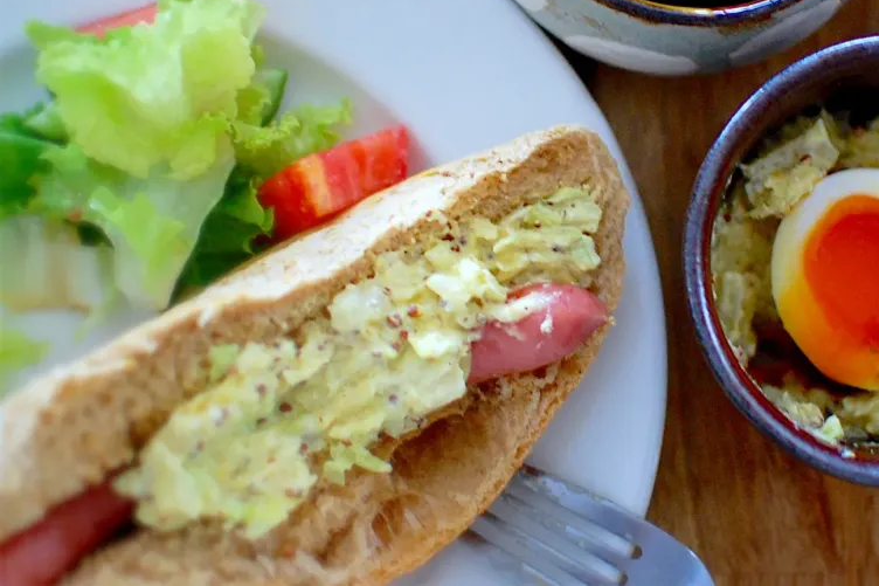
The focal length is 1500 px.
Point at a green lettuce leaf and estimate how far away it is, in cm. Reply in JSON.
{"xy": [156, 77], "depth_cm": 34.7}
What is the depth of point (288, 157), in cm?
36.5
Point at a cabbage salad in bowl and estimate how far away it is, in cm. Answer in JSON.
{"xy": [877, 273], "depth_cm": 34.6}
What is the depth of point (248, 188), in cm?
36.6
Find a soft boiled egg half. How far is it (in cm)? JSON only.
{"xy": [874, 274], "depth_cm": 34.6}
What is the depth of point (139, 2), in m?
0.365
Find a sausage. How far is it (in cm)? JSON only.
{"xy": [538, 331], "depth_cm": 32.2}
